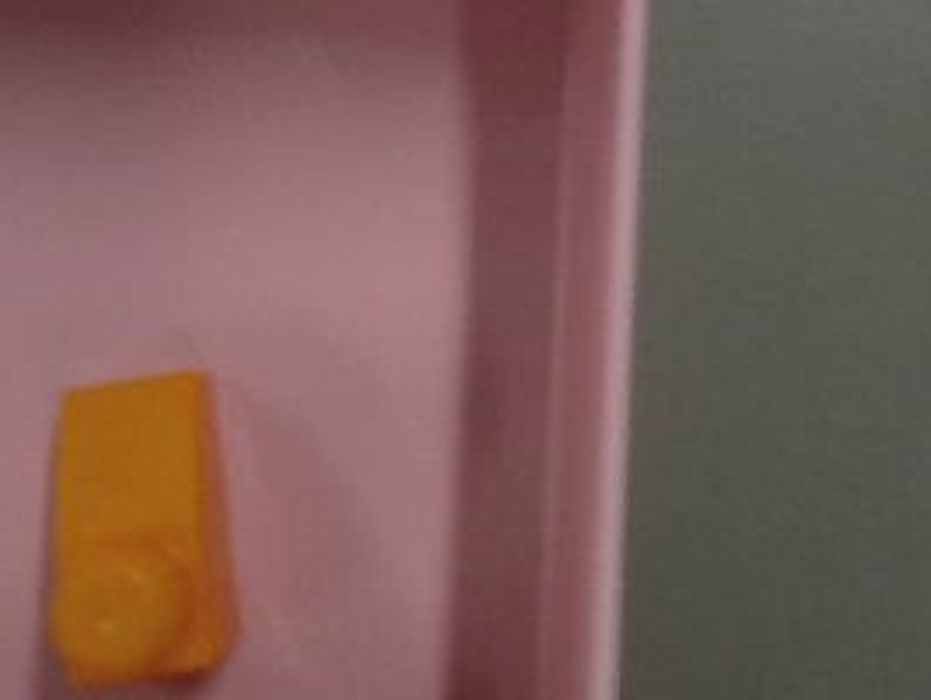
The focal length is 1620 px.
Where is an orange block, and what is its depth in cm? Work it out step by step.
Pixel: (141, 610)
Edge pixels: (51, 540), (221, 519)
Span in the image = √((221 - 51)² + (540 - 519)²) = 171 px
Real span ≈ 3.6 cm
Depth = focal length · real span / span in the image = 1620 · 3.6 / 171 = 34.1 cm
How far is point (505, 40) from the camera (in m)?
0.401
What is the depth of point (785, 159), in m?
0.397
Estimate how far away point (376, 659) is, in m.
0.377
